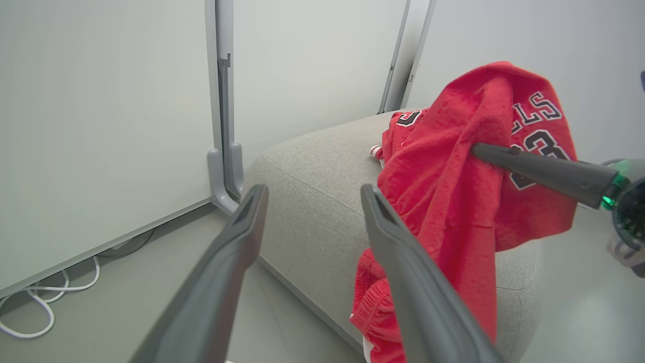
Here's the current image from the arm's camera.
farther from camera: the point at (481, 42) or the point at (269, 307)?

point at (481, 42)

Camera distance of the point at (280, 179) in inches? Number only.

18.8

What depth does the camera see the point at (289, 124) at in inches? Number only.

38.0

